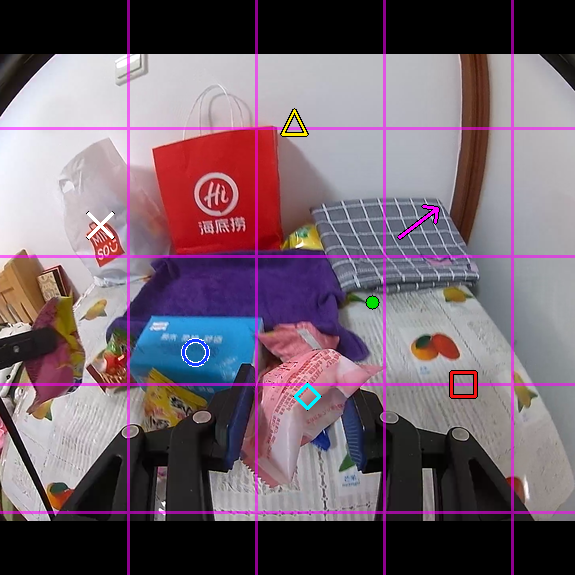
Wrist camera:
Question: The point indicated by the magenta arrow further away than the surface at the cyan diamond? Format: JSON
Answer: {"estimate": true}

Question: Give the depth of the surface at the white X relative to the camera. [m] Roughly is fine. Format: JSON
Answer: {"estimate_m": 0.38}

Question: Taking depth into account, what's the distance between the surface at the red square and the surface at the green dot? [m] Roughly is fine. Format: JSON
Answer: {"estimate_m": 0.20}

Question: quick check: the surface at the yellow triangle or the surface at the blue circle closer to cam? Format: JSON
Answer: {"estimate": "surface at the blue circle"}

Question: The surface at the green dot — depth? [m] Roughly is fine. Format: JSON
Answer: {"estimate_m": 0.38}

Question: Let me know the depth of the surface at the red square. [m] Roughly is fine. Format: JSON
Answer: {"estimate_m": 0.24}

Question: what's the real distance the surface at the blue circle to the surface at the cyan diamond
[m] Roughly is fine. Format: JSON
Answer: {"estimate_m": 0.19}

